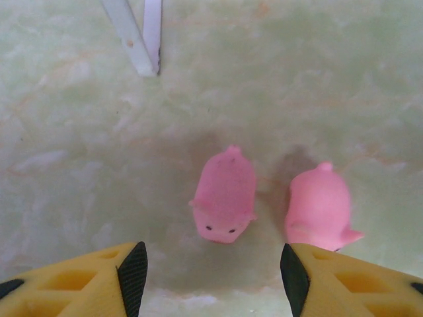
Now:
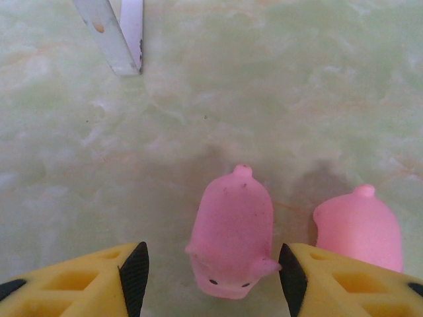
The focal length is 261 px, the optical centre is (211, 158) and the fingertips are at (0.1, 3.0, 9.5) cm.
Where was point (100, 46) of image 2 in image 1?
[128, 55]
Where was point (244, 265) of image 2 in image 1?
[231, 216]
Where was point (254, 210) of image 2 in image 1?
[240, 178]
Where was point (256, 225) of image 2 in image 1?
[240, 189]
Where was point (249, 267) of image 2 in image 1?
[235, 218]
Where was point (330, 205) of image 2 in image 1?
[299, 178]
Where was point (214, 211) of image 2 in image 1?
[210, 177]
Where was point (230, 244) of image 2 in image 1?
[221, 200]
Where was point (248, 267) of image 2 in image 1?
[234, 218]
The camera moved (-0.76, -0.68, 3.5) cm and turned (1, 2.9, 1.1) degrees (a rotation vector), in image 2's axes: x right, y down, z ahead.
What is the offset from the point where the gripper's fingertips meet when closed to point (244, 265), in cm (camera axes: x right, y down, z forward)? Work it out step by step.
Match in image 1: (231, 216)
Lens distortion: small
Corrected for the turn = (231, 216) rotated by (-1, -2.9, -1.1) degrees = (219, 220)
Parallax in y = 220 - 265 = -45 px
Pixels from centre = 220 - 158 = 62 px
Depth = (focal length * move down - pixels from centre * move ahead) / parallax = (261 * (-0.68) - 62 * 3.5) / (-45) = (-177.48 - 217) / (-45) = -394.48 / (-45) = 8.8 cm
Right of the camera = (x - centre x) * depth / focal length = (244 - 211) * 8.8 / 261 = 1.1 cm
Down from the camera = (y - centre y) * depth / focal length = (265 - 158) * 8.8 / 261 = 3.6 cm
From the fingertips = (right, down, depth) - fingertips = (1.1, 3.6, 8.8) - (0.1, 3.0, 9.5) = (1.0, 0.6, -0.7) cm
Between the fingers? yes
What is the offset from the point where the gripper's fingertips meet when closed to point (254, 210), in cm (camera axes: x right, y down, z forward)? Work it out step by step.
Match in image 1: (240, 178)
Lens distortion: small
Corrected for the turn = (240, 178) rotated by (-1, -2.9, -1.1) degrees = (227, 182)
Parallax in y = 182 - 210 = -28 px
Pixels from centre = 182 - 158 = 24 px
Depth = (focal length * move down - pixels from centre * move ahead) / parallax = (261 * (-0.68) - 24 * 3.5) / (-28) = (-177.48 - 84) / (-28) = -261.48 / (-28) = 9.3 cm
Right of the camera = (x - centre x) * depth / focal length = (254 - 211) * 9.3 / 261 = 1.5 cm
Down from the camera = (y - centre y) * depth / focal length = (210 - 158) * 9.3 / 261 = 1.9 cm
From the fingertips = (right, down, depth) - fingertips = (1.5, 1.9, 9.3) - (0.1, 3.0, 9.5) = (1.4, -1.1, -0.2) cm
Between the fingers? maybe
